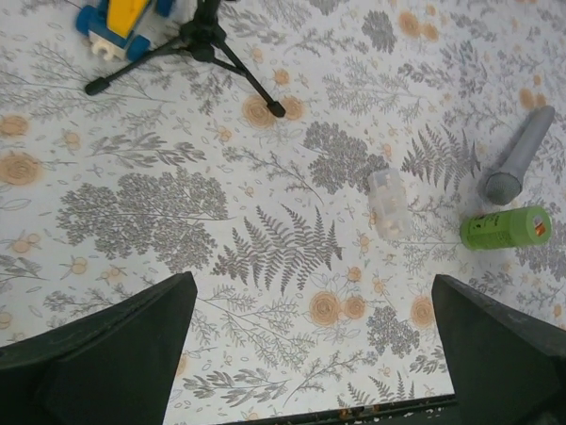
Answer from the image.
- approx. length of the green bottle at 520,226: 11.5 cm
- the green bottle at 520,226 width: 4.7 cm
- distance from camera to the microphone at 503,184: 58.8 cm
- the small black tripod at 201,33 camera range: 37.4 cm
